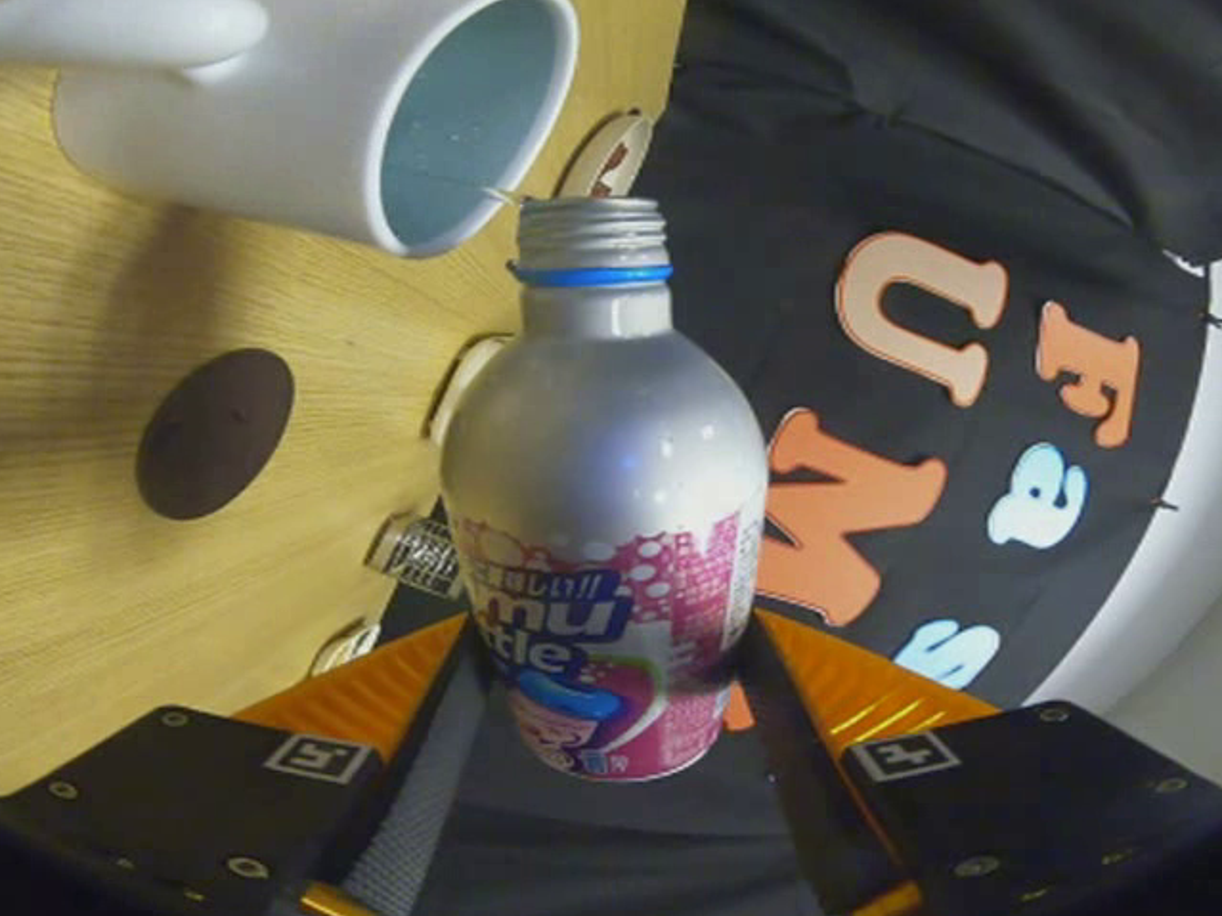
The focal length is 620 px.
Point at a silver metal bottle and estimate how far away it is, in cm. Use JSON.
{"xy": [605, 490], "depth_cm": 10.4}
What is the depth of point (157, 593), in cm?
25.3
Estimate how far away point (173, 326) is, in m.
0.21
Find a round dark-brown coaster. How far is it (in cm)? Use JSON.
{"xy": [215, 433], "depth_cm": 26.6}
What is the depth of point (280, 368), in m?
0.30
